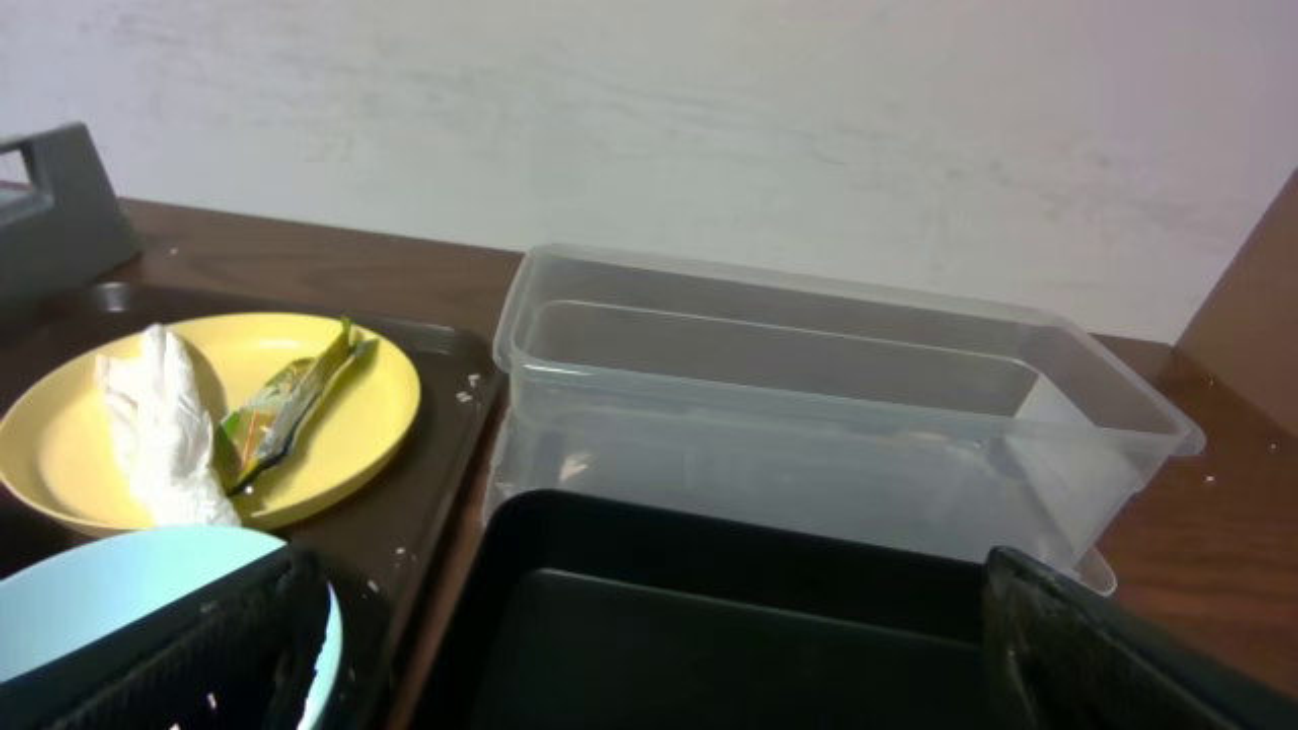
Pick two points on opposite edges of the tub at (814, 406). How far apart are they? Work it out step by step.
Real size ≈ 29.0 cm
Edge pixels: (504, 370), (1163, 462)
Size in the image = √((1163 - 504)² + (462 - 370)²) = 665 px
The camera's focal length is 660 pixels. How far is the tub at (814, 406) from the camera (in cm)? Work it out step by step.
Depth = focal length · real size / size in the image = 660 · 29.0 / 665 = 28.8 cm
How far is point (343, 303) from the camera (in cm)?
48.9
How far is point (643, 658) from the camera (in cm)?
27.1
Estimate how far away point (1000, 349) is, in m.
0.396
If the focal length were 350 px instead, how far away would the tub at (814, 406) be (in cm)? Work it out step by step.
Depth = focal length · real size / size in the image = 350 · 29.0 / 665 = 15.3 cm
